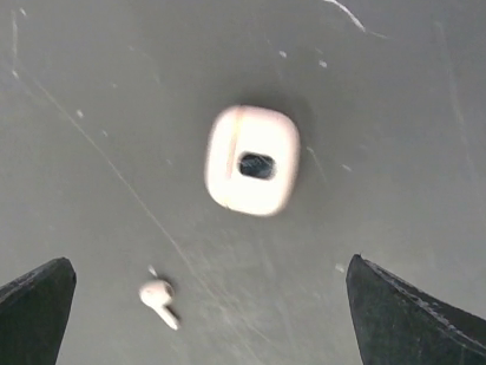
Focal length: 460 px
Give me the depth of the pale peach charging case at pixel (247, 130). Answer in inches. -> Approx. 8.9 in
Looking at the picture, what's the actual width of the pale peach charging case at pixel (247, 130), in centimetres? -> Approx. 4.5 cm
